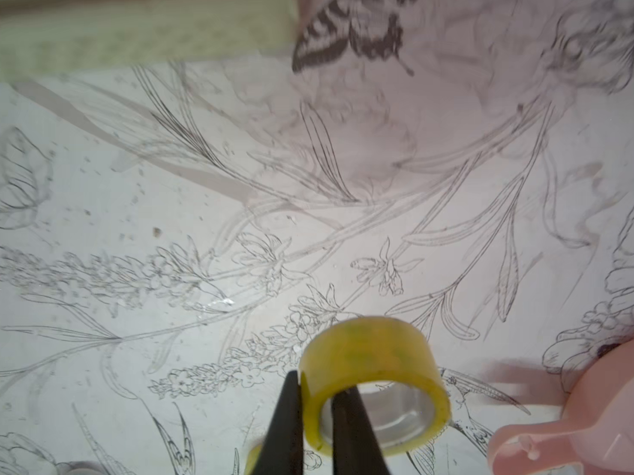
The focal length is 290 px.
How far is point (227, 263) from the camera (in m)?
0.189
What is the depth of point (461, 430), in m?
0.233
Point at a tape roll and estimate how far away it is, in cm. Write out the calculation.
Position in the image: (369, 350)
Edge pixels: (302, 392), (441, 380)
Apparent size = √((441 - 302)² + (392 - 380)²) = 140 px
True size ≈ 4.1 cm
Distance from the camera = focal length × true size / apparent size = 290 × 4.1 / 140 = 8.5 cm
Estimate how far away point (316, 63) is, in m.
0.158
